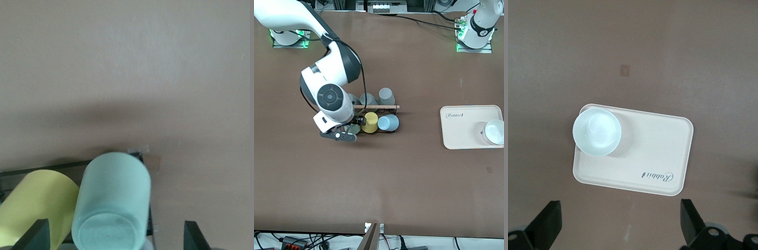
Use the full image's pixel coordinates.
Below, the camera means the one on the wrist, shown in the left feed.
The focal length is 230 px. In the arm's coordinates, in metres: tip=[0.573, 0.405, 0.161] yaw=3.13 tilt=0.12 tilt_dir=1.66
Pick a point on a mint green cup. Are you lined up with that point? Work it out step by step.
Mint green cup: pixel (112, 207)
Spot straight below the gripper: (119, 221)
Error right in the image: about -0.005 m
Error up in the image: about 0.010 m
Image right, in the arm's axes = (cos(yaw), sin(yaw)) = (cos(3.13), sin(3.13)) = (-1.000, 0.012)
Image up, in the arm's axes = (-sin(yaw), cos(yaw)) = (-0.012, -1.000)
Move = error right * image right + error up * image up = -0.005 * (-1.000, 0.012) + 0.010 * (-0.012, -1.000) = (0.005, -0.010) m
Goal = tip + move = (0.573, 0.405) + (0.005, -0.010) = (0.578, 0.395) m
Distance to move = sqrt(0.005^2 + (-0.010)^2) = 0.011 m
Lined up (within 0.02 m)? 0.011 < 0.02, so yes
